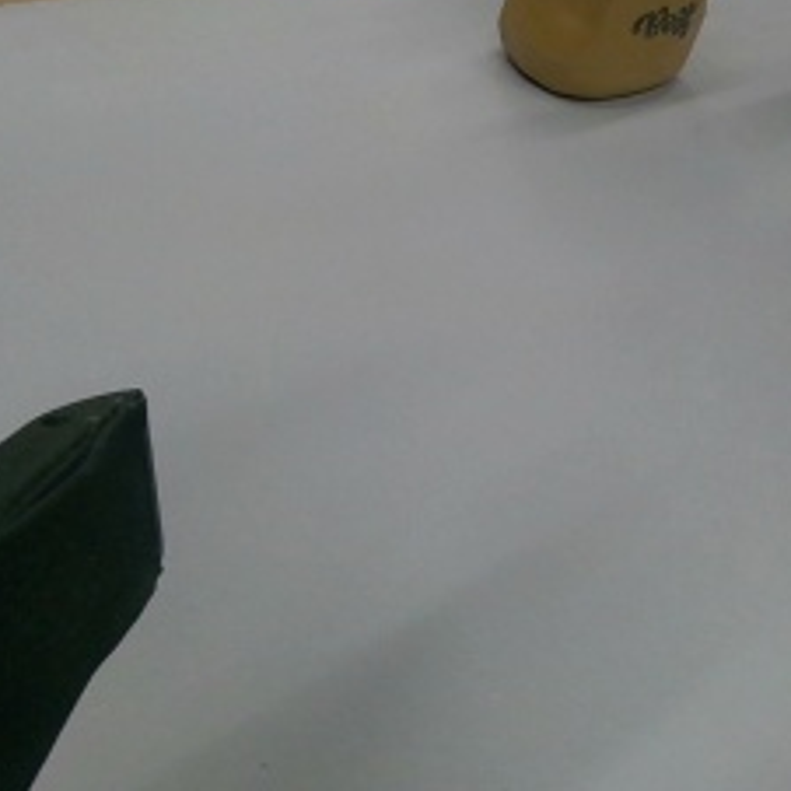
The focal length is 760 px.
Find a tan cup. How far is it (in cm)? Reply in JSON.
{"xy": [603, 8], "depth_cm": 28.7}
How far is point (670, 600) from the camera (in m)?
0.161
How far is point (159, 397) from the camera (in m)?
0.186
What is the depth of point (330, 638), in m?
0.148
